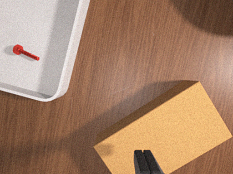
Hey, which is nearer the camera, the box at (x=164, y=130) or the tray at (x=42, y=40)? box
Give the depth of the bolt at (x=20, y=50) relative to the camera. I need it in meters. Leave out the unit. 0.203
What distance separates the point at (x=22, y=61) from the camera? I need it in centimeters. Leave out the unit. 21.4
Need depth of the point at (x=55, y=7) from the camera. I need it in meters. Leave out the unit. 0.206
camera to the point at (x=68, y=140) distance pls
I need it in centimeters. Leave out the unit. 22.7
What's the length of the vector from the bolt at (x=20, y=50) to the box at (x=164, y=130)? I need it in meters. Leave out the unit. 0.225
